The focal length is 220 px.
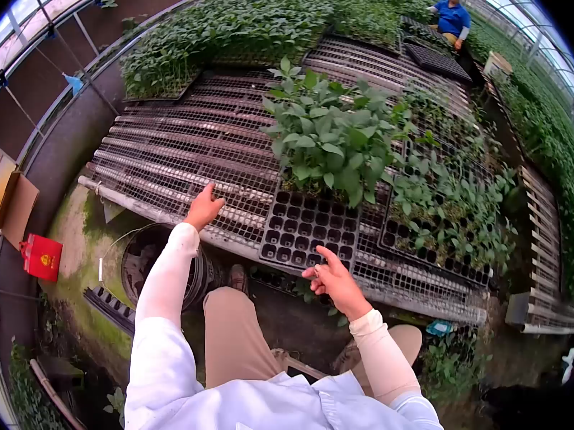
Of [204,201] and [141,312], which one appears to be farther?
[204,201]

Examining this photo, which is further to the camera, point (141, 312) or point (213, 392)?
point (141, 312)

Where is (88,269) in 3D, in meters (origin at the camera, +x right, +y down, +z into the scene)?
(-1.265, 0.341, 0.946)

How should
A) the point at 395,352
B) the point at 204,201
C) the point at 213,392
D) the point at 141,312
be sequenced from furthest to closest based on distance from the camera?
1. the point at 204,201
2. the point at 395,352
3. the point at 141,312
4. the point at 213,392

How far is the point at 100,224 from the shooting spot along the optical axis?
3.483 ft

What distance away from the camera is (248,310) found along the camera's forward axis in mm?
464

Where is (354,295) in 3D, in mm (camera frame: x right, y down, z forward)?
(127, 149, 379)

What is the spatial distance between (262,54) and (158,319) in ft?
4.057

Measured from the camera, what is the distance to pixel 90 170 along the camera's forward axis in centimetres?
86.8

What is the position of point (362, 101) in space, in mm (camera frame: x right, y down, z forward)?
(231, -344, 580)

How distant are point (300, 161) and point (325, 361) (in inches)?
31.18

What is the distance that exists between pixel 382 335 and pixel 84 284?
1570mm

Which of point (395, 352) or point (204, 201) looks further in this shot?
point (204, 201)

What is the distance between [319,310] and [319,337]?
12.1 cm

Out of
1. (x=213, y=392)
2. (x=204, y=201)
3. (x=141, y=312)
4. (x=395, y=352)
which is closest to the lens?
(x=213, y=392)

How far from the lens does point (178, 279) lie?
33.8cm

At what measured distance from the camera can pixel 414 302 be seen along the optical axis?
580mm

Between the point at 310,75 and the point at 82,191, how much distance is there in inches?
69.89

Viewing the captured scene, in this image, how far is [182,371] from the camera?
0.195 metres

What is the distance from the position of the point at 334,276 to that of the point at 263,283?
0.542 m

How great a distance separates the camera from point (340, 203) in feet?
2.221

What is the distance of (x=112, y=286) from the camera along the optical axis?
0.931 m

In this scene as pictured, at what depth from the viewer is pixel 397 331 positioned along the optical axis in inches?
19.47
